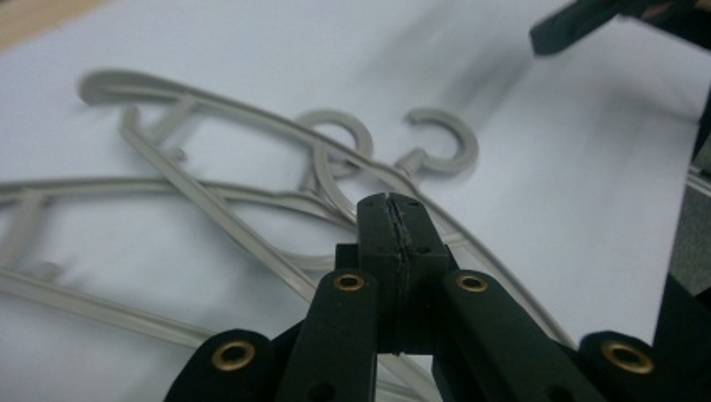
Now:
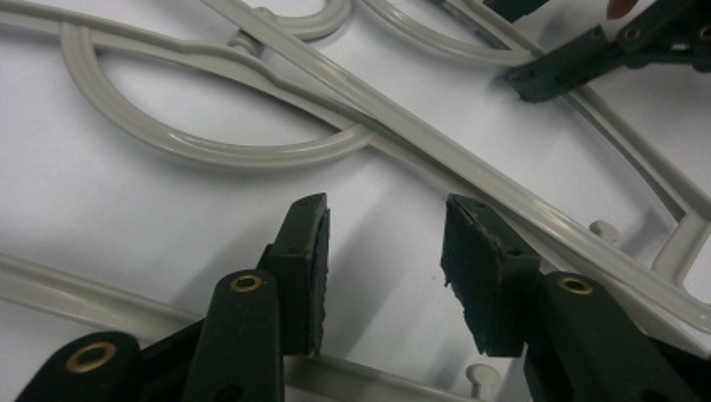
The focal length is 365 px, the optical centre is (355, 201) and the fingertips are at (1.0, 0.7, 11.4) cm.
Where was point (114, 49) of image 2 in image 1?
[235, 198]
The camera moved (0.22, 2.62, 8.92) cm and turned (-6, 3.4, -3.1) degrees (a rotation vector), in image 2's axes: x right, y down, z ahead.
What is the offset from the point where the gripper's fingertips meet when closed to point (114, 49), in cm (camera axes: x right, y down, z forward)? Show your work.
Match in image 1: (235, 198)
Lens distortion: small
Without the rotation = (235, 198) rotated by (6, -3.4, 3.1) degrees = (211, 152)
Disparity in y = 152 - 49 = 103 px
Pixels from centre = 152 - 201 = -49 px
Depth = (focal length * move down - pixels from centre * move ahead) / disparity = (365 * 2.62 - (-49) * 8.92) / 103 = (956.3 - (-437.08)) / 103 = 1393.38 / 103 = 13.5 cm
Right of the camera = (x - centre x) * depth / focal length = (114 - 355) * 13.5 / 365 = -8.9 cm
Down from the camera = (y - centre y) * depth / focal length = (49 - 201) * 13.5 / 365 = -5.6 cm
Offset = (right, down, depth) - fingertips = (-8.9, -5.6, 13.5) - (1.0, 0.7, 11.4) = (-9.9, -6.3, 2.1) cm
Is that point where the fingertips would close? no
